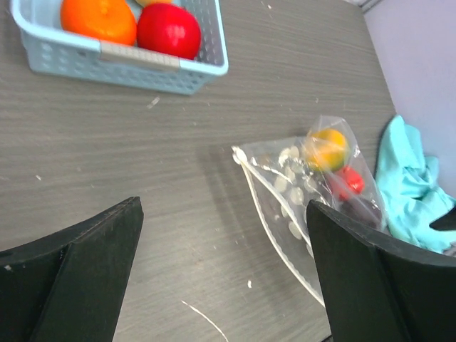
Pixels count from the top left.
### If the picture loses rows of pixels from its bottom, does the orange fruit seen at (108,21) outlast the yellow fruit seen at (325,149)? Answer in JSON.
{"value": "yes"}

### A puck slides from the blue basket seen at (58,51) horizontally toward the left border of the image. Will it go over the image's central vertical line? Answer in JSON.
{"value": "no"}

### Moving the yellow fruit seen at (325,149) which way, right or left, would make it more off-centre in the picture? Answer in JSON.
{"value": "right"}

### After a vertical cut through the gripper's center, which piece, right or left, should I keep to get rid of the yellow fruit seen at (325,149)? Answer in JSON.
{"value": "left"}

